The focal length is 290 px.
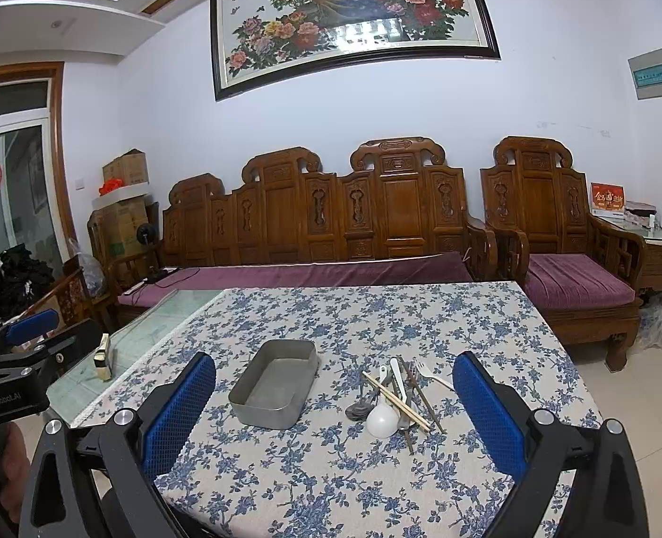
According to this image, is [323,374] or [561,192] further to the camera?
[561,192]

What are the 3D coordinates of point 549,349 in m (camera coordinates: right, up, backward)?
(0.489, -0.177, -0.497)

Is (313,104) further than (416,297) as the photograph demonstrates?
Yes

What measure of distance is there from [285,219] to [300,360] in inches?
47.73

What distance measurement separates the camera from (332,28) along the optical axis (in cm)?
130.6

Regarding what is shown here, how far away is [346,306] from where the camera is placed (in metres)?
0.86

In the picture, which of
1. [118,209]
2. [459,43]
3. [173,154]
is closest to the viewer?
[459,43]

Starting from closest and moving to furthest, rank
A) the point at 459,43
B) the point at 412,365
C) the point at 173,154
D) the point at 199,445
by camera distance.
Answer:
the point at 199,445 → the point at 412,365 → the point at 459,43 → the point at 173,154

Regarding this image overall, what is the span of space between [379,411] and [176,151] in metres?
2.21

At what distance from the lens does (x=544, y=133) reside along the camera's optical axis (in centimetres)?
119.1

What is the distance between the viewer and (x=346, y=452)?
1.264 feet

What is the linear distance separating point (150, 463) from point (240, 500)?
38.4 cm

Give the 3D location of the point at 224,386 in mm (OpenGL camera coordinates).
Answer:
(-233, -253, -566)

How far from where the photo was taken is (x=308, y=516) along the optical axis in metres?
0.28

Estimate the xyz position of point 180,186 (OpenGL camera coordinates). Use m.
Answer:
(-1.129, 0.623, -1.919)

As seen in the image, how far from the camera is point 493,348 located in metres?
0.55

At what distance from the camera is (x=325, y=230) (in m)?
1.65

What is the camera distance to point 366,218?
157.8cm

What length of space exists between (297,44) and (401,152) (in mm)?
954

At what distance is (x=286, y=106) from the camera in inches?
61.68

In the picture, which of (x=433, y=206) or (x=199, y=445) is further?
(x=433, y=206)

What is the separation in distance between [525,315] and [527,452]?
2.478 feet

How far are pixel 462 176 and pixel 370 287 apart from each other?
0.92m
